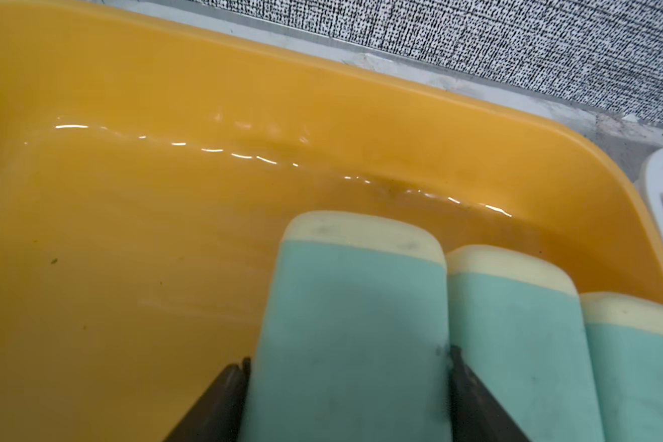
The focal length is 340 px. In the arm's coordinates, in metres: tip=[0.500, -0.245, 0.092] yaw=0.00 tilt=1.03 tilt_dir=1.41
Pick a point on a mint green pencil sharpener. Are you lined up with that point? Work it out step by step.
Mint green pencil sharpener: at (349, 330)
Where the gripper would land if it went straight down: (341, 378)
Offset right in the image ≈ -0.003 m
Offset up in the image ≈ 0.009 m
Image right, in the arm's axes = (cos(yaw), sin(yaw)) = (cos(0.00), sin(0.00)) = (1.000, 0.000)
Image up, in the arm's axes = (-sin(yaw), cos(yaw)) = (0.000, 1.000)
Move = offset right × image right + offset up × image up = -0.003 × (1.000, 0.000) + 0.009 × (0.000, 1.000) = (-0.003, 0.009) m
Target = tip + move = (0.500, -0.245) + (-0.003, 0.009) = (0.497, -0.236) m
Length of the move = √((-0.003)² + 0.009²) = 0.009 m
Lined up (within 0.02 m)? 0.009 < 0.02, so yes
